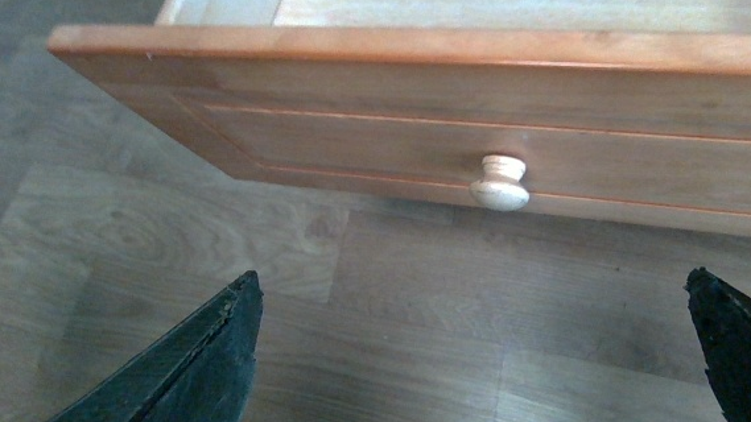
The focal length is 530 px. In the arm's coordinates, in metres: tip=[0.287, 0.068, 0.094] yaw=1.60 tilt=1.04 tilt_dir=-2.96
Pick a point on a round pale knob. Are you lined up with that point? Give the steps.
Round pale knob: at (499, 193)
Going straight down, the gripper lands at: (552, 416)
Offset right in the picture ≈ -0.001 m
Offset up in the picture ≈ 0.064 m
Picture right, in the arm's axes = (cos(yaw), sin(yaw)) = (cos(1.60), sin(1.60)) = (-0.029, 1.000)
Picture up, in the arm's axes = (-sin(yaw), cos(yaw)) = (-1.000, -0.029)
Move = offset right · picture right + offset up · picture up = -0.001 · (-0.029, 1.000) + 0.064 · (-1.000, -0.029) = (-0.064, -0.003) m
Target = tip + move = (0.287, 0.068) + (-0.064, -0.003) = (0.223, 0.065) m
Distance to move = √((-0.064)² + (-0.003)²) = 0.064 m
Lined up (within 0.02 m)? 0.064 ≥ 0.02, so no
